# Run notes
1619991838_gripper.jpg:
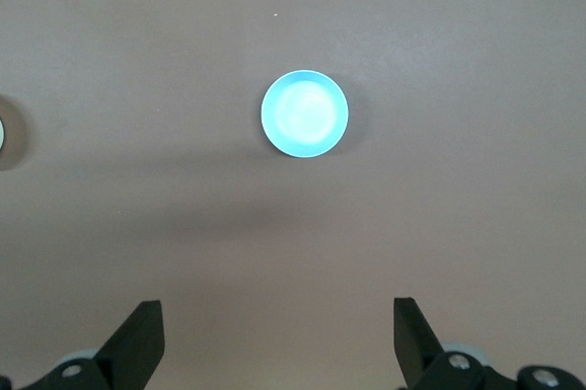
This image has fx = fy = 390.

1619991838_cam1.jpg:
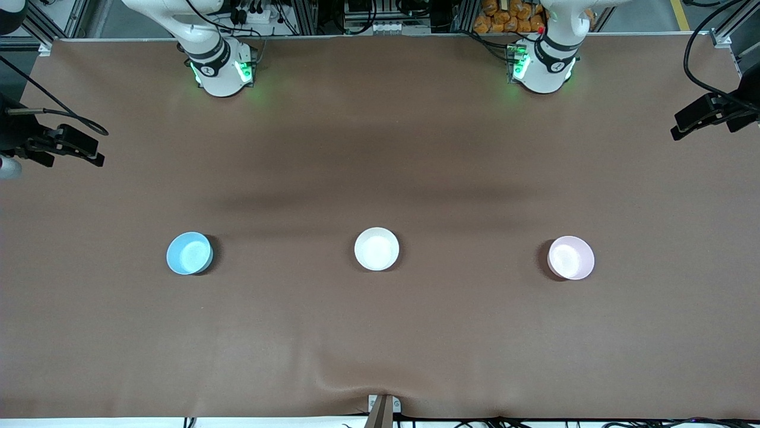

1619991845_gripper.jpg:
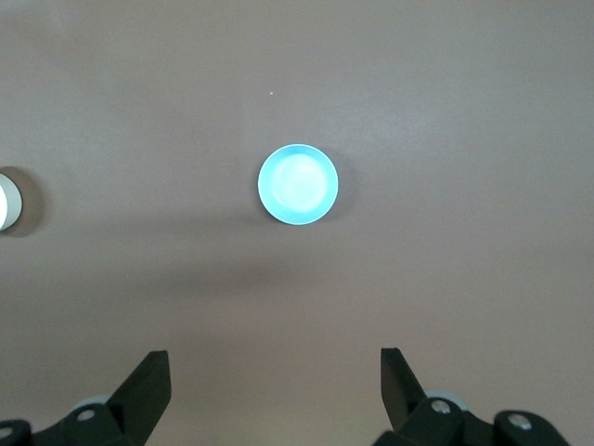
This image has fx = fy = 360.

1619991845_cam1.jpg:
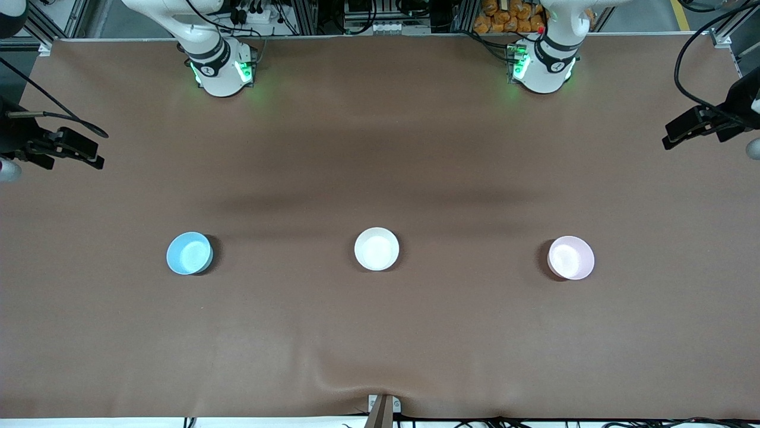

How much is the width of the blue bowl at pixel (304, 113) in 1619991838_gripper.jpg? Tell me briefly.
Something like 12.2cm.
